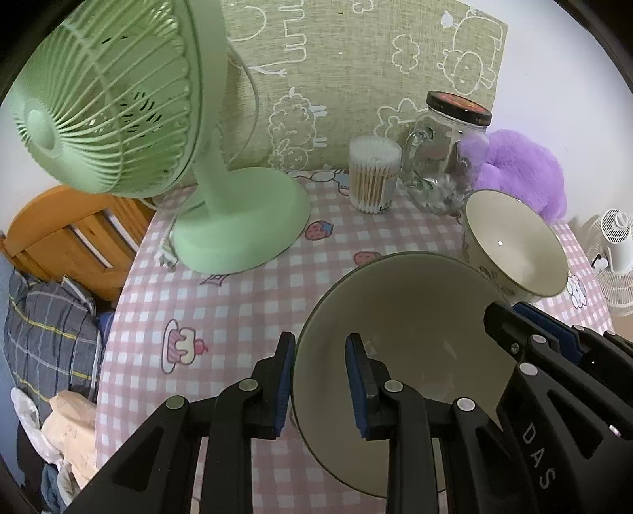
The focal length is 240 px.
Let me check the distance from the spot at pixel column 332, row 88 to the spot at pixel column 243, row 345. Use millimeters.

301 mm

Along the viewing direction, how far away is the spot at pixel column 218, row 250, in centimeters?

23.1 cm

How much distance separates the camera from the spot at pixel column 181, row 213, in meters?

0.266 m

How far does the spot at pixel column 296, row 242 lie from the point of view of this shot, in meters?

0.253 m

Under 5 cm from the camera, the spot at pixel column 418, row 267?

no

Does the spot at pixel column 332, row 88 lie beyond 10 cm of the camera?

yes

